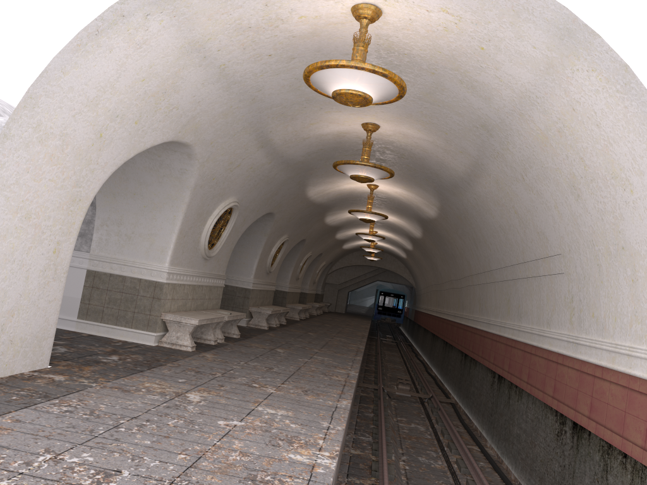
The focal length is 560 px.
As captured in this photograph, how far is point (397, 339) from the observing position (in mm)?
33342

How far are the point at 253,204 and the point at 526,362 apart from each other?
6.02 meters

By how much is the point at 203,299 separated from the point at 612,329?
7.27 meters

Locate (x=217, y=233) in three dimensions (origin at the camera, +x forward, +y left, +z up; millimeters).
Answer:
(10477, 1979, 171)

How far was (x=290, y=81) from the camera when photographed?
7.14m

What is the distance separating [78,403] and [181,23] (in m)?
3.46

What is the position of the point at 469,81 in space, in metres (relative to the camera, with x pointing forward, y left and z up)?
(6.17, -1.60, 1.78)

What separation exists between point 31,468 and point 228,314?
7.52 m

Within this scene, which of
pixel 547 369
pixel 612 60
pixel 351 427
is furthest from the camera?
pixel 351 427

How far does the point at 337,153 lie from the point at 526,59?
19.8 ft

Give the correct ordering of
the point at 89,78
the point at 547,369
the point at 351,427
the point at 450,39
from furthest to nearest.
the point at 351,427, the point at 547,369, the point at 450,39, the point at 89,78

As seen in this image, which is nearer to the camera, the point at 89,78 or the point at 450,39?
the point at 89,78

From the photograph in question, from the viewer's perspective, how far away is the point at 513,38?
16.1 ft

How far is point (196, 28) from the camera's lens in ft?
17.3

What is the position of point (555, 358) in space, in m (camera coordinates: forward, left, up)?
(7.10, -2.94, -1.47)

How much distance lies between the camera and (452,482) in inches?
314

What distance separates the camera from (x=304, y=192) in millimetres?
13479

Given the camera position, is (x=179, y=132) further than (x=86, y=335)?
No

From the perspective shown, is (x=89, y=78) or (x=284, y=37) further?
(x=284, y=37)

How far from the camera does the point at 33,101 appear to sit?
179 inches

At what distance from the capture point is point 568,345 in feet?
21.9

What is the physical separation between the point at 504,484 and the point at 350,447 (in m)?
2.25

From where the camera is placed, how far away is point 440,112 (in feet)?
24.7
